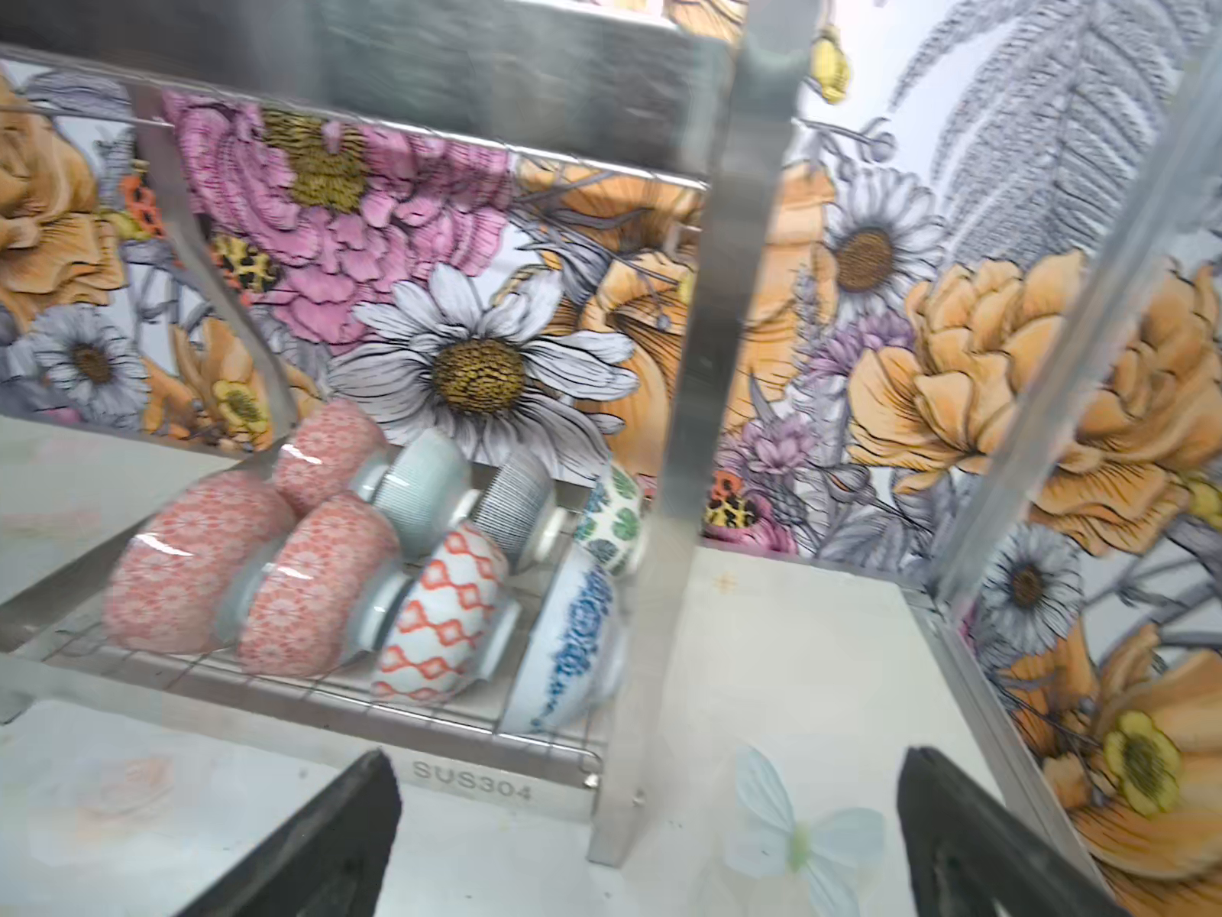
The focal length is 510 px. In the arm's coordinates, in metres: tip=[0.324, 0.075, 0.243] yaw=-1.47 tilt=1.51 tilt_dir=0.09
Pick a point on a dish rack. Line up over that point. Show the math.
Dish rack: pixel (558, 81)
Where the gripper would land: below the image
Offset right in the image ~ -0.038 m
Offset up in the image ~ 0.111 m
Image right, in the arm's axes = (cos(yaw), sin(yaw)) = (cos(-1.47), sin(-1.47)) = (0.101, -0.995)
Image up, in the arm's axes = (-sin(yaw), cos(yaw)) = (0.995, 0.101)
Move = offset right * image right + offset up * image up = -0.038 * (0.101, -0.995) + 0.111 * (0.995, 0.101) = (0.107, 0.049) m
New position = tip + move = (0.324, 0.075) + (0.107, 0.049) = (0.431, 0.124) m
Distance to move = sqrt(0.107**2 + 0.049**2) = 0.118 m
Lined up before the move (within 0.02 m)? 0.118 >= 0.02, so no
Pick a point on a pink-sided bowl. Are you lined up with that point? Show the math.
Pink-sided bowl: pixel (186, 555)
Where the gripper would land: below the image
Offset right in the image ~ -0.239 m
Offset up in the image ~ 0.178 m
Image right, in the arm's axes = (cos(yaw), sin(yaw)) = (cos(-1.47), sin(-1.47)) = (0.101, -0.995)
Image up, in the arm's axes = (-sin(yaw), cos(yaw)) = (0.995, 0.101)
Move = offset right * image right + offset up * image up = -0.239 * (0.101, -0.995) + 0.178 * (0.995, 0.101) = (0.153, 0.256) m
New position = tip + move = (0.324, 0.075) + (0.153, 0.256) = (0.477, 0.331) m
Distance to move = sqrt(0.153**2 + 0.256**2) = 0.298 m
Lined up (within 0.02 m)? 0.298 >= 0.02, so no
